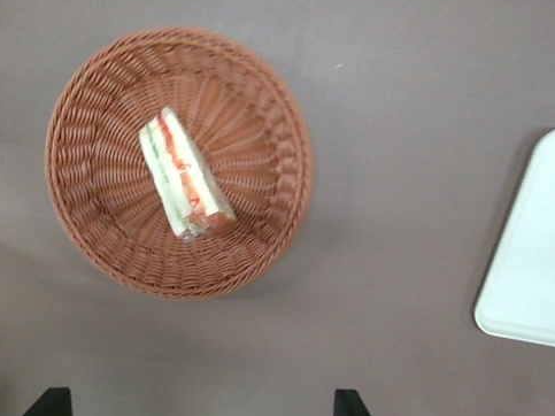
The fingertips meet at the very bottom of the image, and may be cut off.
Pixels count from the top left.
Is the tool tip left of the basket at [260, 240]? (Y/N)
Y.

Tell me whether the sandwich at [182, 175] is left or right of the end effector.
Left.

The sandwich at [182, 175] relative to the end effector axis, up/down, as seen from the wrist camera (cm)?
Up 8.2 cm.

